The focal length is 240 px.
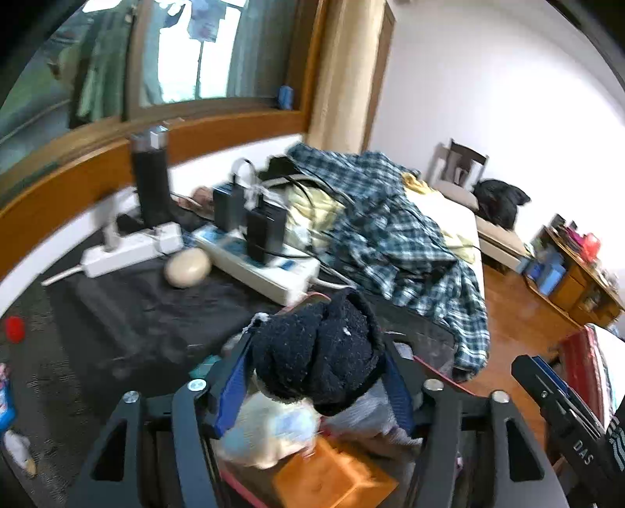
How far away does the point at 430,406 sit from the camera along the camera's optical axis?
65 millimetres

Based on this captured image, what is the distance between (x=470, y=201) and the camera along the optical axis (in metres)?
1.596

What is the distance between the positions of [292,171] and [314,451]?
2.091 ft

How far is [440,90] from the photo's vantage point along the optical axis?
4.859 ft

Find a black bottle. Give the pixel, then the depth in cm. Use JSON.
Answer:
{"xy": [150, 184], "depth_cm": 29.3}

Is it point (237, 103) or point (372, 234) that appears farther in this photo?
point (237, 103)

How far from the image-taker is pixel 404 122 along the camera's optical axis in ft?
6.054

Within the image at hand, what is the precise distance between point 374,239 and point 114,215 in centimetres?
56.6

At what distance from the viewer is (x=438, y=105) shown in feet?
5.198

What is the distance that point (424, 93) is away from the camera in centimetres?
157.7

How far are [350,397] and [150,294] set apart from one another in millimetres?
297

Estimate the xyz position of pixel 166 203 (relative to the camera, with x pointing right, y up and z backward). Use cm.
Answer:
(-24.9, 12.1, -33.5)

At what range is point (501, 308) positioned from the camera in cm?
145.2

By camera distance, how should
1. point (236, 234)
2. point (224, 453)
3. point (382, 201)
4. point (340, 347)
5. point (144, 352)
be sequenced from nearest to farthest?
point (340, 347) < point (224, 453) < point (144, 352) < point (236, 234) < point (382, 201)

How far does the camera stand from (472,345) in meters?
0.304

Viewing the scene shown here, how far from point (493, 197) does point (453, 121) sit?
78.2 cm

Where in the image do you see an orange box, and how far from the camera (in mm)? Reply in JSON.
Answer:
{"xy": [332, 477], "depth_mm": 104}

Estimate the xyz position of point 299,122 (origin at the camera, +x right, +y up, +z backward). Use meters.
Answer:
(-0.073, 0.675, -0.908)

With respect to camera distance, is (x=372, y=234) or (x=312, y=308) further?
(x=372, y=234)

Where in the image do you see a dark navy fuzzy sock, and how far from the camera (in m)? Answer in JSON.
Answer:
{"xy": [316, 352], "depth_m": 0.090}
